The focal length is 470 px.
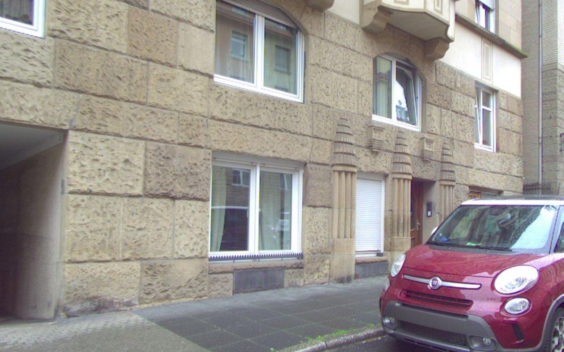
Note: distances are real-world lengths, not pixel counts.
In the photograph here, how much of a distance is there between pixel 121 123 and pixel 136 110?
279 mm

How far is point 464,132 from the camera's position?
40.2 feet

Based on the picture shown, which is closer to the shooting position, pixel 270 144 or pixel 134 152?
pixel 134 152

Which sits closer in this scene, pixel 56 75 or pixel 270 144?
pixel 56 75

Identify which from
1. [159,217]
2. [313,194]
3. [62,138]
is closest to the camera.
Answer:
[62,138]

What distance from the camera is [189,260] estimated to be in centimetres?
692

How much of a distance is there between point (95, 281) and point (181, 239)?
4.34 ft

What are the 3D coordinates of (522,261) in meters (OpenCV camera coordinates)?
(2.20, 0.76, 4.21)

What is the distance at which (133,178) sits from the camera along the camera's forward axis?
6.41 m

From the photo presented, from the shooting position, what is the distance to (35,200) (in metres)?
7.12

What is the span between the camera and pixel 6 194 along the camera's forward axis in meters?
8.87

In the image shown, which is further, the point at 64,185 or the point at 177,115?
the point at 177,115

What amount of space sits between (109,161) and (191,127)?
1.33 meters

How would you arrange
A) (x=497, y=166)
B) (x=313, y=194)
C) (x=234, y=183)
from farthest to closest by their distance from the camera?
1. (x=497, y=166)
2. (x=234, y=183)
3. (x=313, y=194)

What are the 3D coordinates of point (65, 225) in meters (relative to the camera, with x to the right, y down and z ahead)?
(-2.70, 0.61, 5.85)

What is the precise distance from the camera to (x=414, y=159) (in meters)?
10.7

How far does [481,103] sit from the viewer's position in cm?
1347

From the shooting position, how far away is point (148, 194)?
6.55m

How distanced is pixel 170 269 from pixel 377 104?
20.7 ft

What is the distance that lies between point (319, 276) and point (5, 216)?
600cm

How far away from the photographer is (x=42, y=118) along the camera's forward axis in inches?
226

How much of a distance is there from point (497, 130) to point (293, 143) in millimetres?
8125

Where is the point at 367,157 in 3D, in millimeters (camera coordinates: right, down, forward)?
(1747, -362, 9611)
